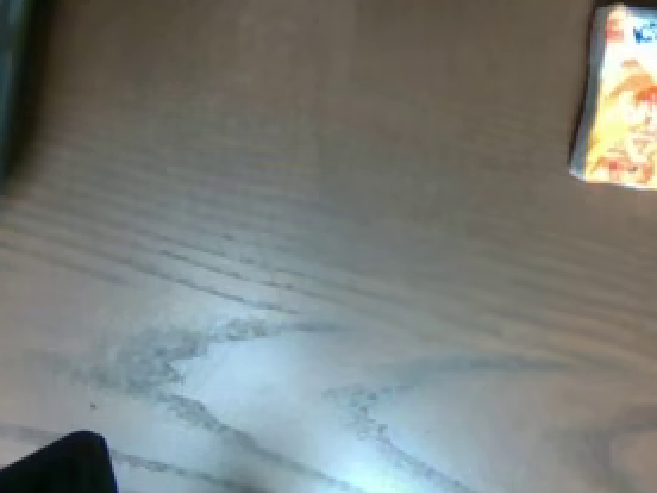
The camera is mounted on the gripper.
Question: how far away is the point at (329, 382) from the camera in this shot
Don't use digits.
Answer: Fourteen inches.

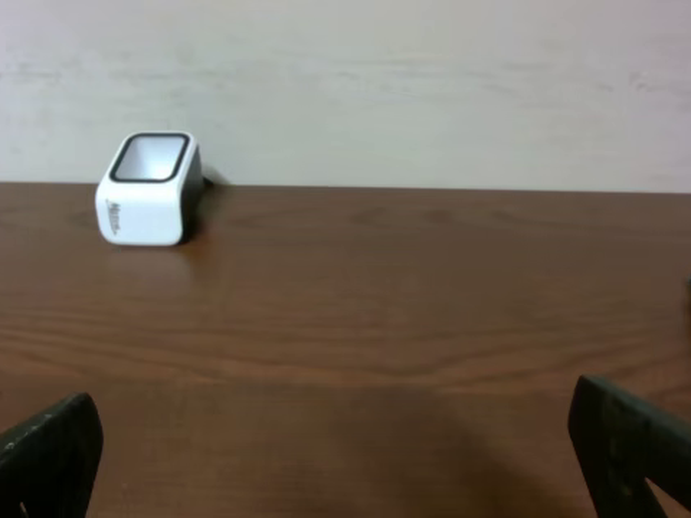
Question: how far away is the point at (677, 449) from the camera in this shot
Don't use digits.
Answer: Three inches.

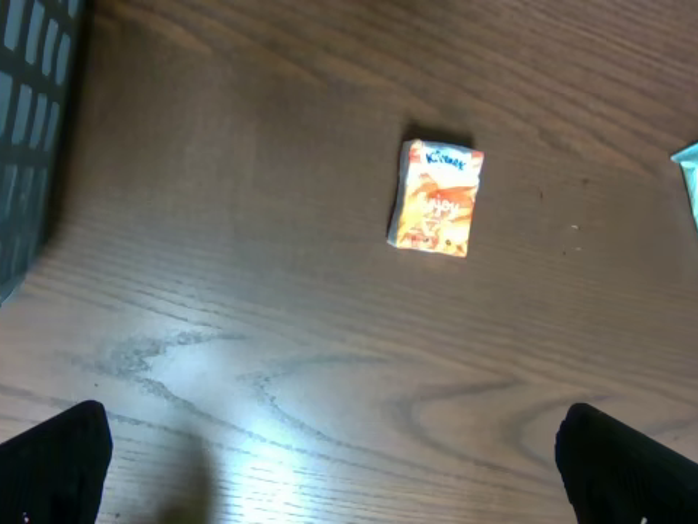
Question: how far away is the point at (415, 469) from the camera in this shot
Don't use digits.
Answer: Fifteen inches.

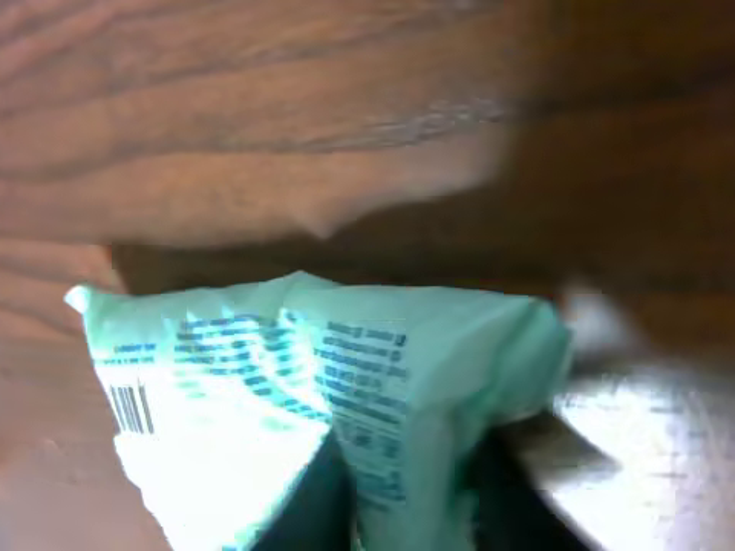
Question: how far away is the point at (457, 189) from the camera in this shot
Don't use digits.
Answer: Three inches.

